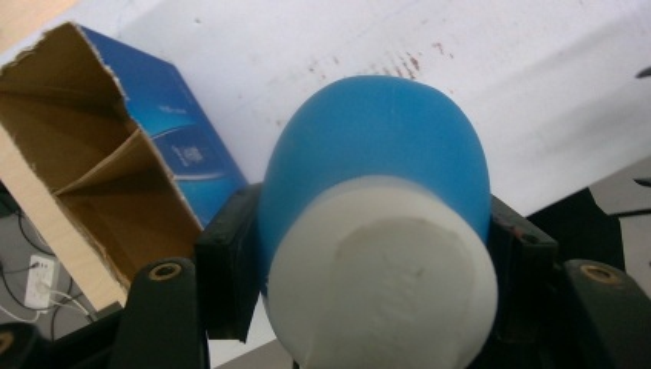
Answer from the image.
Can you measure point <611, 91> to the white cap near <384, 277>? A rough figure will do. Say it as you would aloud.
four hundred ninety-nine millimetres

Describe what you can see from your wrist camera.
A blue object with a round white end sits between two black gripper fingers above a white surface, with an open blue cardboard box to the left and a white power strip with cables at the lower left.

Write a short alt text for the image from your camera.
A black gripper holds a blue and white object beside an open cardboard box.

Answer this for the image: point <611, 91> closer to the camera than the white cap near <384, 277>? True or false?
false

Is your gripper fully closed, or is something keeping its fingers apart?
Held apart by an object

